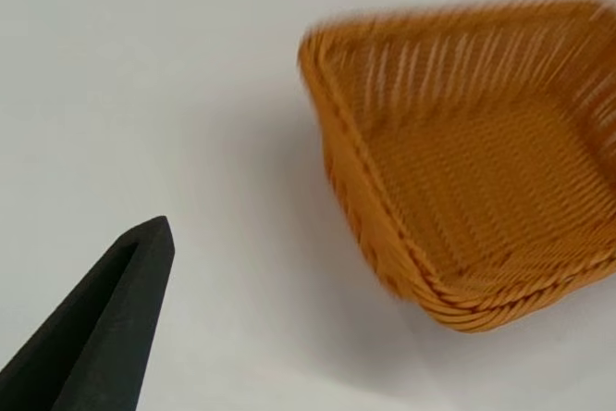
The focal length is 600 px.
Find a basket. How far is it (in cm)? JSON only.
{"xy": [511, 150], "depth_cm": 44.7}
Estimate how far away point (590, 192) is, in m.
0.462
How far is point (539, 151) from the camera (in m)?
0.457
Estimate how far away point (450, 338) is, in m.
0.376
